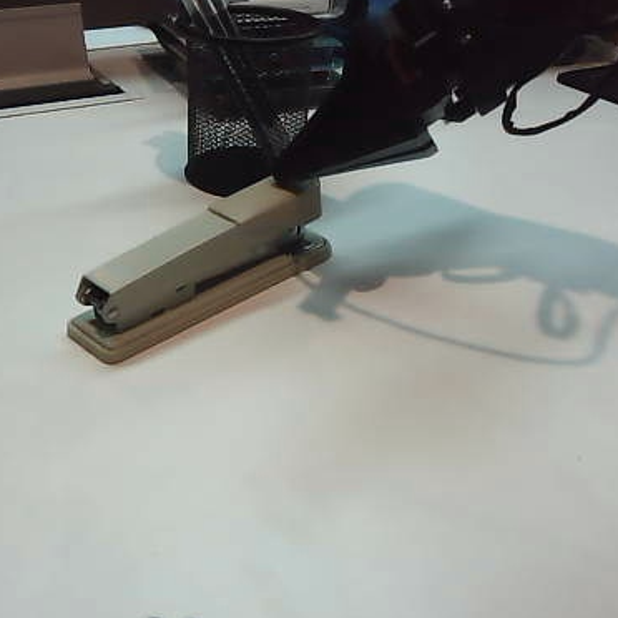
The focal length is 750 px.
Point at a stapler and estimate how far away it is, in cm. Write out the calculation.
Location: (246, 245)
Edges: (68, 330), (320, 206)
Span in pixels = sqrt((320 - 68)^2 + (330 - 206)^2) = 281 px
Actual span: about 15.2 cm
Depth = focal length * actual span / span in pixels = 750 * 15.2 / 281 = 40.6 cm
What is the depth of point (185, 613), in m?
0.245
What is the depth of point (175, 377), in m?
0.343
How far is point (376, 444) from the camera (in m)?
0.310
